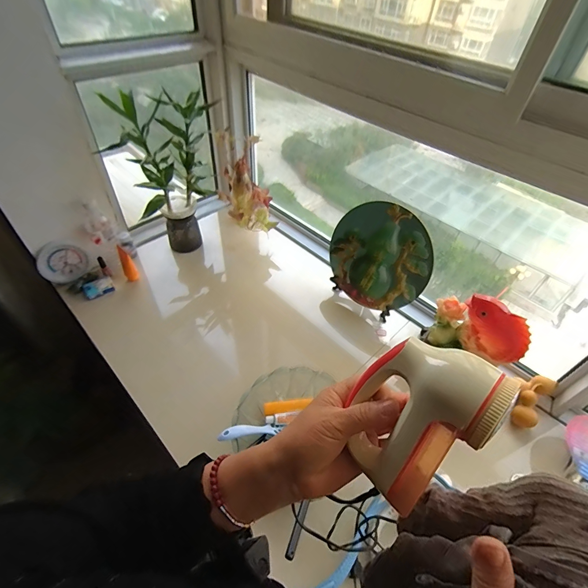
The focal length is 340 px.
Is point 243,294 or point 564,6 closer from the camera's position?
point 564,6

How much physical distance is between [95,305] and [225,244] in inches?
21.62

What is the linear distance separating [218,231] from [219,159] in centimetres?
28.3

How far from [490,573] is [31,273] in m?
1.391

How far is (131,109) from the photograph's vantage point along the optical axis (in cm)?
79.3

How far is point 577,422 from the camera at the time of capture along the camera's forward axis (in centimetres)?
70.3

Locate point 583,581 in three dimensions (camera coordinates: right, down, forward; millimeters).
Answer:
(164, 162, 191)

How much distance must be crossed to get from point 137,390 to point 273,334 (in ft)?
2.398

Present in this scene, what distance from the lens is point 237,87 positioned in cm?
103.5

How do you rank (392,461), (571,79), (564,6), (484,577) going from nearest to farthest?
(484,577) → (392,461) → (564,6) → (571,79)

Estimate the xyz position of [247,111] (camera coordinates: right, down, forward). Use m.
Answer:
(-0.149, -0.584, 1.084)

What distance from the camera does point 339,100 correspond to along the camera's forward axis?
3.723ft

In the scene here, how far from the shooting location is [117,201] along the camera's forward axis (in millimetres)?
1021

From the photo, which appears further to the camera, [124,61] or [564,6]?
[124,61]

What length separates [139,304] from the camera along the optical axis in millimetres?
1013

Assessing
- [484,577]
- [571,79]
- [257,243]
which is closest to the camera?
[484,577]

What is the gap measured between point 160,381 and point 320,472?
878 millimetres

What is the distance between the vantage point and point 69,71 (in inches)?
31.38

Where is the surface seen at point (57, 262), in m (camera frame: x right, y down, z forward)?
(-0.666, -0.090, 0.952)

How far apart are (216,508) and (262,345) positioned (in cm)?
135.7

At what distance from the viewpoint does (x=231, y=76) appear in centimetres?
100.9

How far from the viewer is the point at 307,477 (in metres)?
0.282
